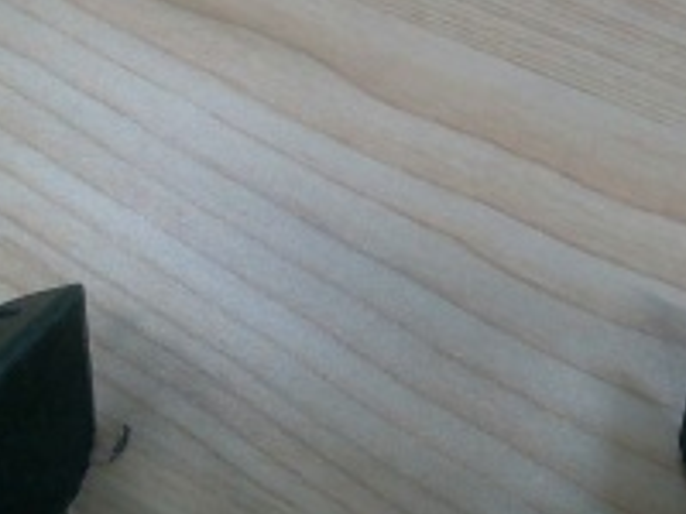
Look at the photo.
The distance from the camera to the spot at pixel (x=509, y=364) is 4.2 in.
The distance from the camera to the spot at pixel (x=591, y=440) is 4.0 in.
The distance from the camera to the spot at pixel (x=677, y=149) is 5.1 in.
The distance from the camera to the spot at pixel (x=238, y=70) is 5.3 in.
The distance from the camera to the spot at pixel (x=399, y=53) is 5.4 in.
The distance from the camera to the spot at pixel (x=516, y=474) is 3.9 in.
